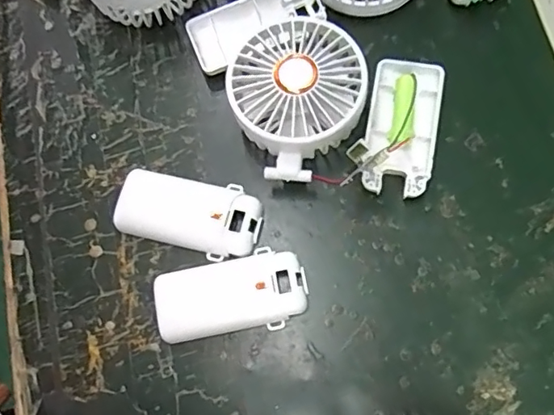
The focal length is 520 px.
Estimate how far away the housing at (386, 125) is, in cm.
35.1
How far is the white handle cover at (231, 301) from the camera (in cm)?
32.8
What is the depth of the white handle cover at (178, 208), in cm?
34.2
